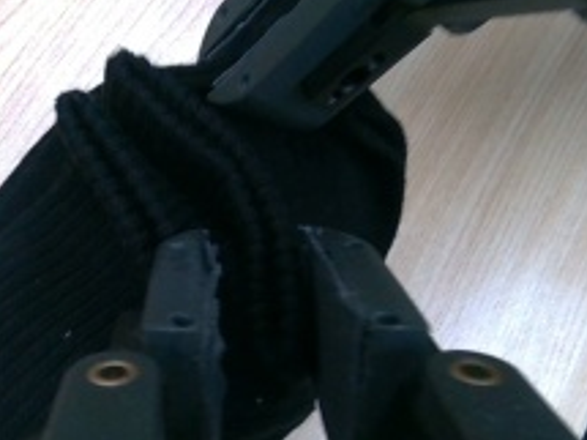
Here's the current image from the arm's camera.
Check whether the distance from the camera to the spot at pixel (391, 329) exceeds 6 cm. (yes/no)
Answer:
Yes
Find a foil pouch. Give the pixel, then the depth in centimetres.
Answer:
I can't see the foil pouch here.
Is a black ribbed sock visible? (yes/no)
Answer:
Yes
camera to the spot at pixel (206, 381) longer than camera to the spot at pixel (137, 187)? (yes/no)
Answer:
No
